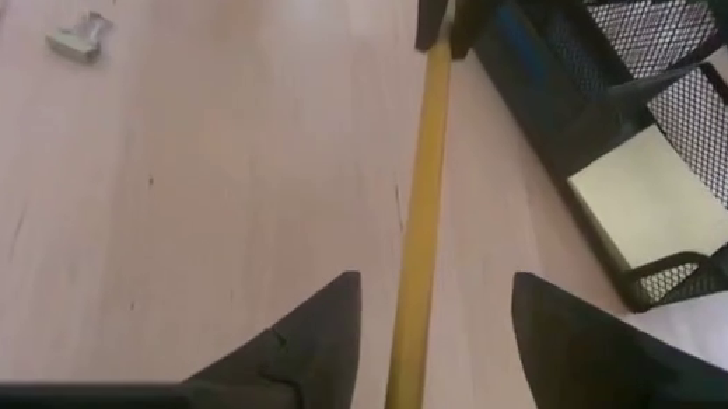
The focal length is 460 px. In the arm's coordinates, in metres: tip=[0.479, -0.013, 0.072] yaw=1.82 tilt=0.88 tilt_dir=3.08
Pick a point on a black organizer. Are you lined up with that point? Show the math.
Black organizer: pixel (567, 49)
Going straight down, the gripper lands at: (343, 356)
Offset right in the image ≈ 0.114 m
Offset up in the image ≈ 0.172 m
Image right, in the arm's axes = (cos(yaw), sin(yaw)) = (cos(1.82), sin(1.82)) = (-0.247, 0.969)
Image up, in the arm's axes = (-sin(yaw), cos(yaw)) = (-0.969, -0.247)
Move = offset right × image right + offset up × image up = 0.114 × (-0.247, 0.969) + 0.172 × (-0.969, -0.247) = (-0.195, 0.068) m
Target = tip + move = (0.479, -0.013) + (-0.195, 0.068) = (0.284, 0.055) m
Length of the move = √((-0.195)² + 0.068²) = 0.207 m
Lined up (within 0.02 m)? 0.207 ≥ 0.02, so no
